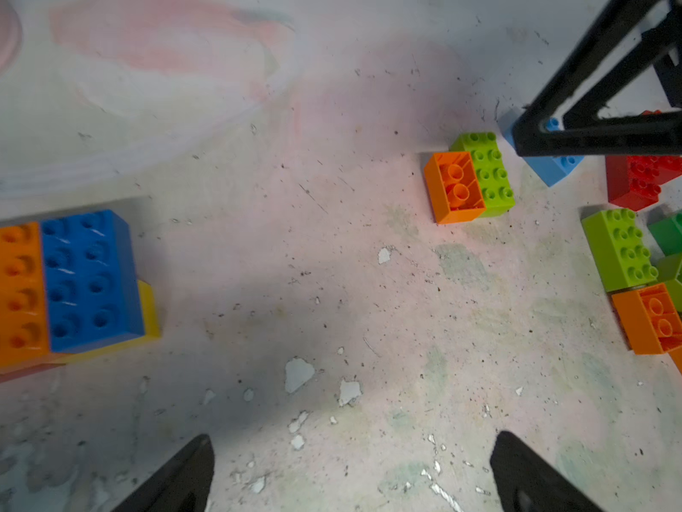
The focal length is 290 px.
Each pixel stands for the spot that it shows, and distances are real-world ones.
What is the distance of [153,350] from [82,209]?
10.0cm

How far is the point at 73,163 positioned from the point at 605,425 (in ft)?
1.382

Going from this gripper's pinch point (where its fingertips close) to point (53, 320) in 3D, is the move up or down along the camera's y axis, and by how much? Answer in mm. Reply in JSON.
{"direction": "up", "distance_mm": 27}

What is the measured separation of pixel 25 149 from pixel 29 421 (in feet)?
0.531

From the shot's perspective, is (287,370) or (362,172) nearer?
(287,370)

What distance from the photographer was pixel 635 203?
0.844ft

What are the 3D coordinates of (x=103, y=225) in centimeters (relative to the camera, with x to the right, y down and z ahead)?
(-12.5, -1.4, 15.9)

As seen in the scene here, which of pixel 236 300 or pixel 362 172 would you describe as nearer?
pixel 236 300

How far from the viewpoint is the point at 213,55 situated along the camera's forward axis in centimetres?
24.7

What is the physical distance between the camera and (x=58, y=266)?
0.492ft

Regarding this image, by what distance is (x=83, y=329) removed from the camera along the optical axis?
14.4cm

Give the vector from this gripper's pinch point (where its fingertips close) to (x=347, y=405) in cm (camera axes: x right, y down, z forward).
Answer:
(0.0, 3.5, 9.0)

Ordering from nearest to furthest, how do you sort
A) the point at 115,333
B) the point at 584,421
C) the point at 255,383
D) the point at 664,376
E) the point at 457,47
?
the point at 115,333 < the point at 255,383 < the point at 584,421 < the point at 664,376 < the point at 457,47

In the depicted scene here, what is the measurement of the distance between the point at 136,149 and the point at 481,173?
0.256 meters

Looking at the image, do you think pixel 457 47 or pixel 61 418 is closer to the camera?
pixel 61 418

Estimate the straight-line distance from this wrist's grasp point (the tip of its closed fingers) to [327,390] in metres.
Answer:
0.096

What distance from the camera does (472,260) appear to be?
0.740 feet

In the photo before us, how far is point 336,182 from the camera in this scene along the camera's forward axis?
22.9 centimetres

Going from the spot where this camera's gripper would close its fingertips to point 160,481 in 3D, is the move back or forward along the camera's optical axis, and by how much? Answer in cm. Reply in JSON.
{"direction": "back", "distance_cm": 2.1}

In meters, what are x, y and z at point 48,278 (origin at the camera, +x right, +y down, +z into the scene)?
(-0.143, 0.011, 0.147)

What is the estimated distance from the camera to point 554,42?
319 mm

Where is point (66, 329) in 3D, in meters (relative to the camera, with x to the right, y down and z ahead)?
(-0.131, 0.033, 0.142)

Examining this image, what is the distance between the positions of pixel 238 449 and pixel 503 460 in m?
0.148

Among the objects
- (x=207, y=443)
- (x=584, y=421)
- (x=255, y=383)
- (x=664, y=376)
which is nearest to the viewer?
(x=207, y=443)

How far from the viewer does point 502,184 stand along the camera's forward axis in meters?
0.228

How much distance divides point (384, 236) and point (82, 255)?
180 mm

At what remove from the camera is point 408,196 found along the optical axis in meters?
0.234
